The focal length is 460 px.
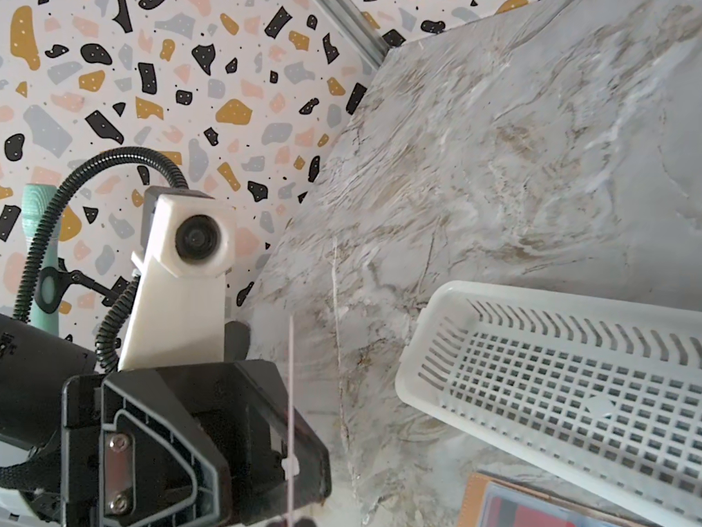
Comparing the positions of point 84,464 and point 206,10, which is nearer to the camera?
point 84,464

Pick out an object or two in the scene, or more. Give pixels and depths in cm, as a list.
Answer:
- white slotted basket (427, 329): 41.1 cm

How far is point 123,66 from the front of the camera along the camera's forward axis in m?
0.67

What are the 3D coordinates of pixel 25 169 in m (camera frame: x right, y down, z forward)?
(-0.474, -0.128, 0.623)

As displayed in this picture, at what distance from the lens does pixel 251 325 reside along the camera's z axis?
699 mm

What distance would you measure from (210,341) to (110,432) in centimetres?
6.1

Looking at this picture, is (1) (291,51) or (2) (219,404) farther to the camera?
(1) (291,51)

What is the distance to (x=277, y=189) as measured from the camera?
829 millimetres

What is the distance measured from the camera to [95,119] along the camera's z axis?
0.66 meters

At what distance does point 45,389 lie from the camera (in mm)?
220

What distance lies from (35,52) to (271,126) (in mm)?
363

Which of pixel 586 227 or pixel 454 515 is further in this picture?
pixel 586 227

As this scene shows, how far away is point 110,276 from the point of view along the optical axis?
0.70 metres

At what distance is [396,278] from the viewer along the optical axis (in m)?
0.53

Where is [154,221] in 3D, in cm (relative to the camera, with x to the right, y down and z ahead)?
(-8.6, -1.7, 19.4)

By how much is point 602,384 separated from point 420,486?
0.15m

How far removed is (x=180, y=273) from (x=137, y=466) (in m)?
0.07

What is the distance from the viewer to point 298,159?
2.757 feet
